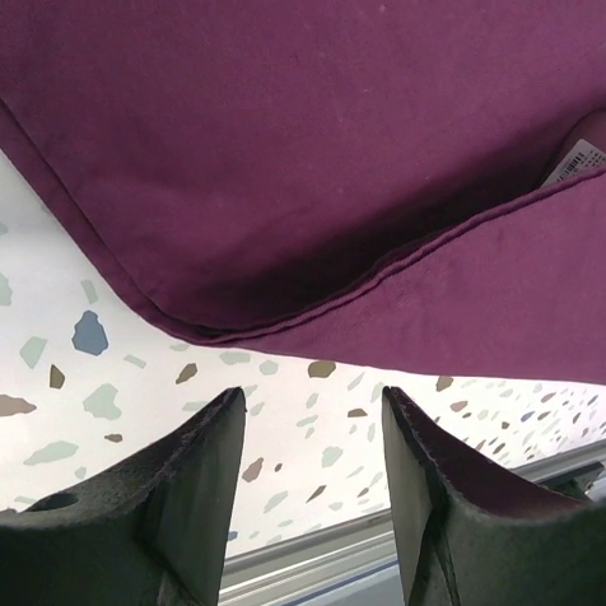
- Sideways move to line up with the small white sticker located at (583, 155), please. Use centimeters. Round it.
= right: 14
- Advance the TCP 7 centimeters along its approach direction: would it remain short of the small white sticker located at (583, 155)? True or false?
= true
